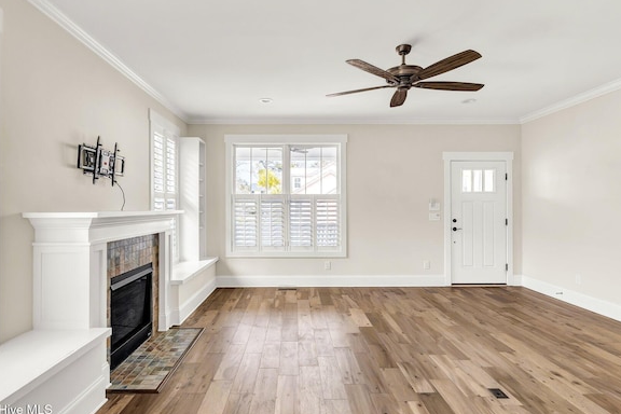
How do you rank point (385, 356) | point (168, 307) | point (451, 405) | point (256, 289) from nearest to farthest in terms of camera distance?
point (451, 405) → point (385, 356) → point (168, 307) → point (256, 289)

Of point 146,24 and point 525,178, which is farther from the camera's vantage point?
point 525,178

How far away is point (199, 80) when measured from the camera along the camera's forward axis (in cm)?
367

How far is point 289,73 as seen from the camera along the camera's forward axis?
11.5 feet

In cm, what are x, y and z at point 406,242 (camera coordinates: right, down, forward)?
(149, 54, 554)

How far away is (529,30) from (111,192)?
144 inches

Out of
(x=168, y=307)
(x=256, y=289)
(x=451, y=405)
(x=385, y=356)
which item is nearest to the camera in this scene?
(x=451, y=405)

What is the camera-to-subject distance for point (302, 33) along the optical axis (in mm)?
2680

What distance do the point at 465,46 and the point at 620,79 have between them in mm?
2204

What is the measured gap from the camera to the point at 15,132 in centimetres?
200

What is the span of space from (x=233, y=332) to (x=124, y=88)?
2615 millimetres

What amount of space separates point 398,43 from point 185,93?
2.51 metres

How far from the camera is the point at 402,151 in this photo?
553cm

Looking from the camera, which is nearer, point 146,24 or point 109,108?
point 146,24

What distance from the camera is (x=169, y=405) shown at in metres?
2.25

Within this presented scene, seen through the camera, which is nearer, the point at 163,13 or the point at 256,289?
the point at 163,13

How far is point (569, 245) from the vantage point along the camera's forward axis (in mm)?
4669

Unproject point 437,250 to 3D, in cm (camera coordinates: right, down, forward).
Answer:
(195, 67, 556)

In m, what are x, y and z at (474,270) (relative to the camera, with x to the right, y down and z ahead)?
(2.54, 0.97, 5.60)

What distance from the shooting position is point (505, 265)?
18.4 ft

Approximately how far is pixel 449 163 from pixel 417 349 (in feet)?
10.8

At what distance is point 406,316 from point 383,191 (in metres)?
2.05

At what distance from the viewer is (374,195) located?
5516 mm
